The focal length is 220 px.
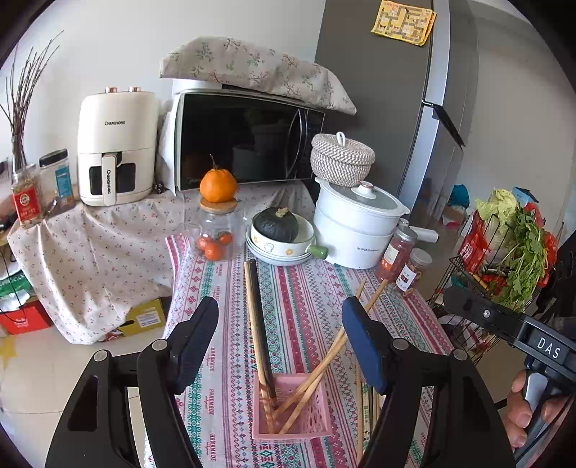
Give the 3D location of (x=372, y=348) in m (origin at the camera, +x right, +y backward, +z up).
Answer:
(0.036, -0.076, -0.042)

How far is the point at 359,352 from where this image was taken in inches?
3.45

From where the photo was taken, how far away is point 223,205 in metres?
0.455

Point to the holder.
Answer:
(290, 407)

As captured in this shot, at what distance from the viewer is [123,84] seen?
44.7 centimetres

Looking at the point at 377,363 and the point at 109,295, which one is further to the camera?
the point at 109,295

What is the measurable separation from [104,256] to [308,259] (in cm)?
56.1

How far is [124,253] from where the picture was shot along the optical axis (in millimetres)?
509

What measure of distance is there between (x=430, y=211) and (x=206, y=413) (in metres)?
1.151

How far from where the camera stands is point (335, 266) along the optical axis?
555 mm

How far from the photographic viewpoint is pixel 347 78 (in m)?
0.683

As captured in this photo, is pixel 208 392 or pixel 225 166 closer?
pixel 208 392

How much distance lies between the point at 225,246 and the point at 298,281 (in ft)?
0.657

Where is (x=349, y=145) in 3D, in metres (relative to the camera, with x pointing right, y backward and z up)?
(0.185, -0.538, 0.264)

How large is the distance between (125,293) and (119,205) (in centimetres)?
25.2

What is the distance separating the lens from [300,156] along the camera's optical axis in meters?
0.669

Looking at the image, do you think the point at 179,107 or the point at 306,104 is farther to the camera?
the point at 306,104

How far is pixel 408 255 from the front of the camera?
1.537ft
